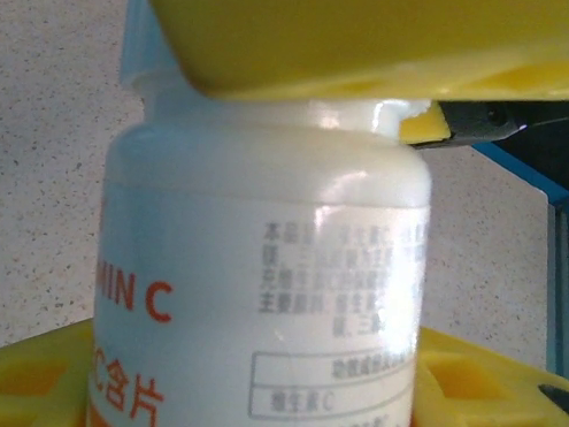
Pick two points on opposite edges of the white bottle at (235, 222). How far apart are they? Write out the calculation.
Actual size ≈ 4.2 cm
Endpoints: (102, 211), (425, 238)
Size in the image = √((425 - 102)² + (238 - 211)²) = 324 px
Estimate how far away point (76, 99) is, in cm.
41.5
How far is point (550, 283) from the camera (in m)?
0.461
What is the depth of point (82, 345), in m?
0.073
